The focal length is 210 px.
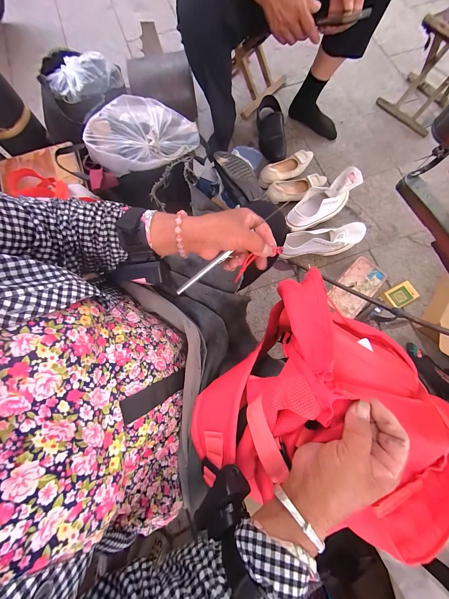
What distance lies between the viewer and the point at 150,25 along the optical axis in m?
1.04

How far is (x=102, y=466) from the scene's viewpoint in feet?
0.61

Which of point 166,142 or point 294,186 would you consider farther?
point 294,186

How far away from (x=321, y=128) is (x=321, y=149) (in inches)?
3.58

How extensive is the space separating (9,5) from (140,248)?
1856 mm

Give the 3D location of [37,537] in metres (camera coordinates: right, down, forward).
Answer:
(-0.126, 0.160, 0.143)

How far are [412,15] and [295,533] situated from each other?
70.55 inches

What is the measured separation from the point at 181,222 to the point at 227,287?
0.17 metres

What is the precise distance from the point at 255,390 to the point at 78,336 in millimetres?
216

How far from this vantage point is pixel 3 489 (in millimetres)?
135

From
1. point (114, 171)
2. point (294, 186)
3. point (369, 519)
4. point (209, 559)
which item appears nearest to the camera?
point (209, 559)

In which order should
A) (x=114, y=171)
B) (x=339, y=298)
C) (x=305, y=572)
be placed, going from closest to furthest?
(x=305, y=572)
(x=114, y=171)
(x=339, y=298)

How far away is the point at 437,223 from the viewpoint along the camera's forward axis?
1.006 ft

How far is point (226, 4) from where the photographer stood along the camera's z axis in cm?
49.8

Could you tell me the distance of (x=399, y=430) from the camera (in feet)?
0.66

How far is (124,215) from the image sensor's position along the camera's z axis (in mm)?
263

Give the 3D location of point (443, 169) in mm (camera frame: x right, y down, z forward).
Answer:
(804, -476, 780)

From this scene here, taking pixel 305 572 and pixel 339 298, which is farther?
pixel 339 298

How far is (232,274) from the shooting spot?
0.39 meters

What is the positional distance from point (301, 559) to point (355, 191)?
1.00 metres

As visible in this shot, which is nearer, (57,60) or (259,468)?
(259,468)

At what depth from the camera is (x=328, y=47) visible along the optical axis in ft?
2.14

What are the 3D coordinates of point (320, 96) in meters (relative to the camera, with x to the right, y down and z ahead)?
(0.394, -0.829, 0.870)
